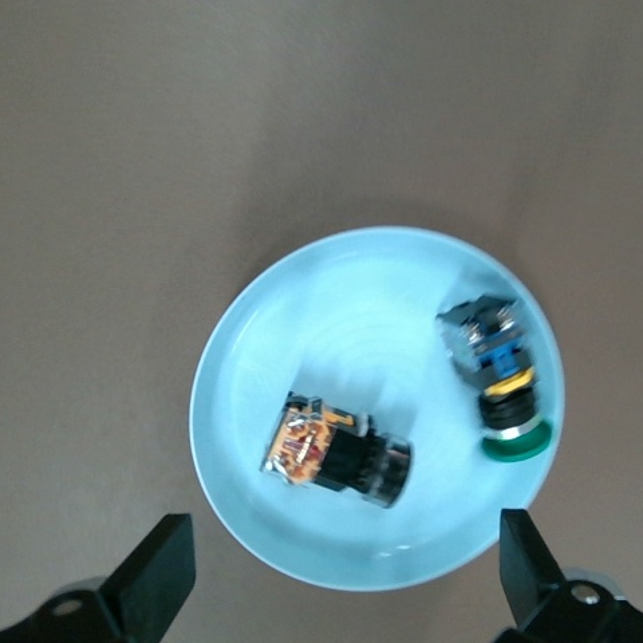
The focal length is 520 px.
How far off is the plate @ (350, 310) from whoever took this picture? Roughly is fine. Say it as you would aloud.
Ten inches.
